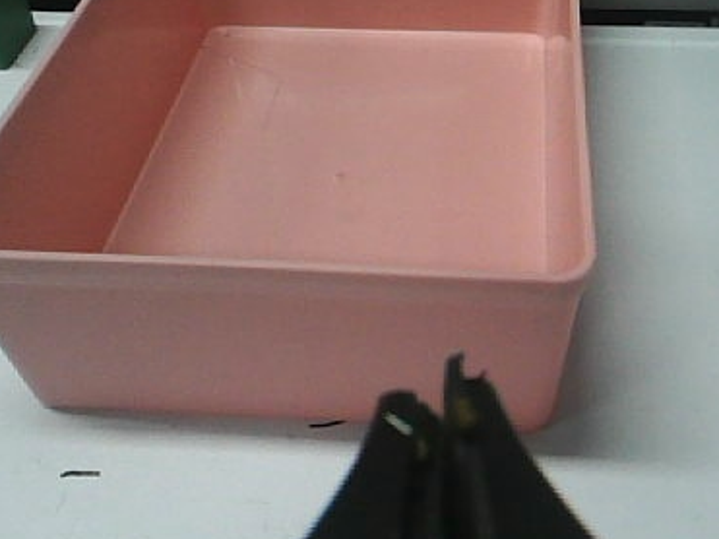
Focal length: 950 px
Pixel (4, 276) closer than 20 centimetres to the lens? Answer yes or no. no
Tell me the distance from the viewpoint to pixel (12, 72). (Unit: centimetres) around 61.3 centimetres
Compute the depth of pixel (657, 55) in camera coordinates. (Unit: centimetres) around 58.3 centimetres
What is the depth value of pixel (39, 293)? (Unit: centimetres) around 35.9 centimetres
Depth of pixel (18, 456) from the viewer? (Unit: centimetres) around 41.4 centimetres
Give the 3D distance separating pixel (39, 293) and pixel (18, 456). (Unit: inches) around 3.6 inches
